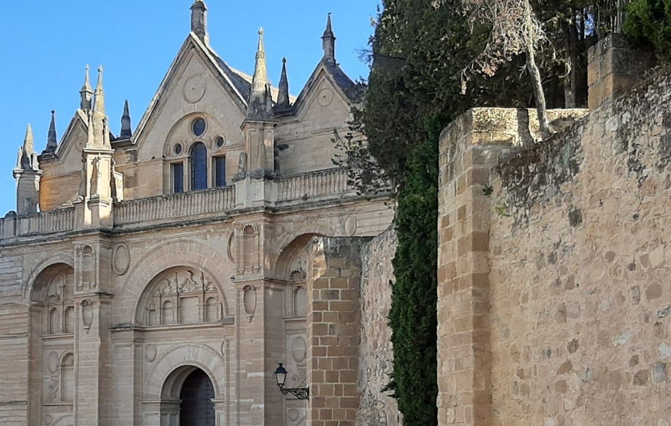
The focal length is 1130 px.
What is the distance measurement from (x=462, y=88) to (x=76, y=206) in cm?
2390

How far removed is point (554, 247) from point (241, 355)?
23025mm

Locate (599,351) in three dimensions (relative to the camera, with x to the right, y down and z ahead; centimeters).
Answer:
(227, 119, 968)

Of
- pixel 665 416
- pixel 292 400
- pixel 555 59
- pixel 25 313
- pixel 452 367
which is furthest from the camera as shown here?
pixel 25 313

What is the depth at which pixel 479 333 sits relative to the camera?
39.6 ft

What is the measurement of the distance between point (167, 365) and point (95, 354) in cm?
240

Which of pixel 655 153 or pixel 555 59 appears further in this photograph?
pixel 555 59

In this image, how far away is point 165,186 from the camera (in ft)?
125

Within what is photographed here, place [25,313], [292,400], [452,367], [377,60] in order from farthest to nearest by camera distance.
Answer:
[25,313] > [292,400] > [377,60] > [452,367]

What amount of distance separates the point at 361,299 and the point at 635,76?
8376mm

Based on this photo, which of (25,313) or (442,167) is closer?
(442,167)

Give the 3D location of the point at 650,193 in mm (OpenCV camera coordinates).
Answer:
(2471, -145, 8973)

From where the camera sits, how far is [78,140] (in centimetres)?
4045

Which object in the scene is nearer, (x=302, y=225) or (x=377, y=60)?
(x=377, y=60)

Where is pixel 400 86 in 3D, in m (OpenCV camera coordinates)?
(1.17, -2.30, 20.92)

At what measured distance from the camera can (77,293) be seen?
1440 inches

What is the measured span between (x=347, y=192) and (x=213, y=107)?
7.39 meters

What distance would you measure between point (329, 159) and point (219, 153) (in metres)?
4.47

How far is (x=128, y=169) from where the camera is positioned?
3919 cm

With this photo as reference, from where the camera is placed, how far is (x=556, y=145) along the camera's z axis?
10.9 metres

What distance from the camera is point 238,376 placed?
108 feet

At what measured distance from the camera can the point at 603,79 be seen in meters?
11.6

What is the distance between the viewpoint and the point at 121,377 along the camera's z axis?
3595 centimetres
